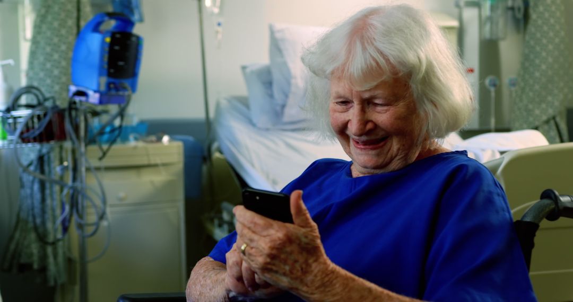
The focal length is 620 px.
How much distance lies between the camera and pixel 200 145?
3.43 m

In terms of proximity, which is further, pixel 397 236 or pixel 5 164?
pixel 5 164

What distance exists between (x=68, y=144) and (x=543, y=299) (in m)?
1.79

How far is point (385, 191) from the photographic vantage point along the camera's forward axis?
1.07 m

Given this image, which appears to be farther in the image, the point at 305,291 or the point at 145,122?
the point at 145,122

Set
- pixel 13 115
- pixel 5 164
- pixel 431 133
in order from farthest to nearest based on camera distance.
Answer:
1. pixel 5 164
2. pixel 13 115
3. pixel 431 133

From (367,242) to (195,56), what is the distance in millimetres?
2680

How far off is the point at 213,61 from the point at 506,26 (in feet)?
5.82

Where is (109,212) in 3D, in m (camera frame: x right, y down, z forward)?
(-0.76, 0.27, 2.69)

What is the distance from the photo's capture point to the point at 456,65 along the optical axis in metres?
1.09

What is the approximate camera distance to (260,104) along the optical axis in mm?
3100

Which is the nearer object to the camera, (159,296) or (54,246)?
(159,296)

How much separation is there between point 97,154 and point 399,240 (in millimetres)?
1967

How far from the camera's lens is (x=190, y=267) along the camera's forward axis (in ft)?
10.7

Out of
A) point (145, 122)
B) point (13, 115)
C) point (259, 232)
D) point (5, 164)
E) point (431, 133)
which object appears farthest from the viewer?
point (145, 122)

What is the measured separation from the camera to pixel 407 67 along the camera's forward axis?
1.02m

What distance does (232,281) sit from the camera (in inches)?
40.1

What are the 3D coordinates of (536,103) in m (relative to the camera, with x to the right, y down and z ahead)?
(1.41, -0.27, 3.51)

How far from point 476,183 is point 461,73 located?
0.24 m

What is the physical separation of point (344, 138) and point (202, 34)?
7.97ft

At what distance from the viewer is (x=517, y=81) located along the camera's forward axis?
366 cm

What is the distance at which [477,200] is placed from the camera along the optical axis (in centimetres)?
92

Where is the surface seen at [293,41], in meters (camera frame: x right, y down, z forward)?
(0.03, -0.55, 3.09)
